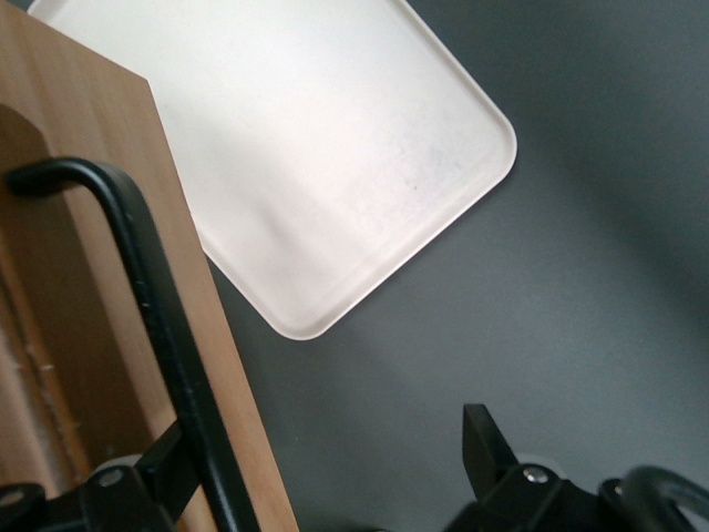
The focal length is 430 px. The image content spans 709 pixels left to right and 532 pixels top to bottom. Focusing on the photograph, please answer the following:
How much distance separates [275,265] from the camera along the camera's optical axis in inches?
15.50

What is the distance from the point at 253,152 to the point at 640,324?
0.373 m

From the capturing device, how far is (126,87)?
0.196 metres

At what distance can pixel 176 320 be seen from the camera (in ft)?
0.389

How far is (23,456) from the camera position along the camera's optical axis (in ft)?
0.346

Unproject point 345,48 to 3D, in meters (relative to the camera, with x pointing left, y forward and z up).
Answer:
(0.012, 0.360, 0.185)

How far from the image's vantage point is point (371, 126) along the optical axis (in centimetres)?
36.8

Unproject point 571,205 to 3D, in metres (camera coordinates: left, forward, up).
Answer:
(-0.180, 0.361, 0.052)

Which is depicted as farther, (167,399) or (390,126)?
(390,126)

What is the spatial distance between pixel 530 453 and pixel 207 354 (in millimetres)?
334

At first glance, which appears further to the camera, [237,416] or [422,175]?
[422,175]

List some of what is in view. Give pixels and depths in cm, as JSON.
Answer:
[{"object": "handle", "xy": [155, 321], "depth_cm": 11.3}]

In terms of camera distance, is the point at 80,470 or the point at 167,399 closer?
the point at 80,470

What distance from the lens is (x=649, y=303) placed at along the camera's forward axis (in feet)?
1.202

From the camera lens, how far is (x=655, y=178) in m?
0.351

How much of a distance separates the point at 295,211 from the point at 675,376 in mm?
368

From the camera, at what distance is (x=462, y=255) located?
0.377 metres

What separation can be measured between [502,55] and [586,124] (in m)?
0.090
